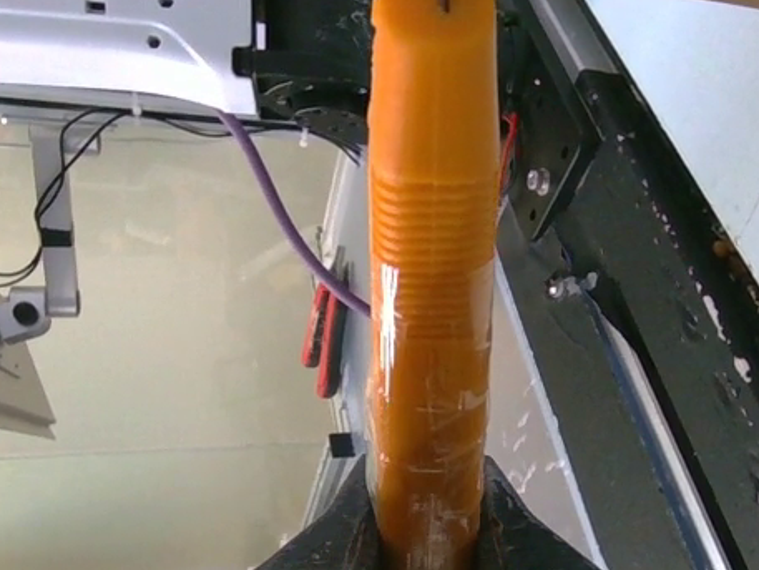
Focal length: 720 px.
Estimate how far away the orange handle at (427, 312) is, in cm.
9.2
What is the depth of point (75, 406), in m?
1.430
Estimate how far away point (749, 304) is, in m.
0.252
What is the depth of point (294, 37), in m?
0.326
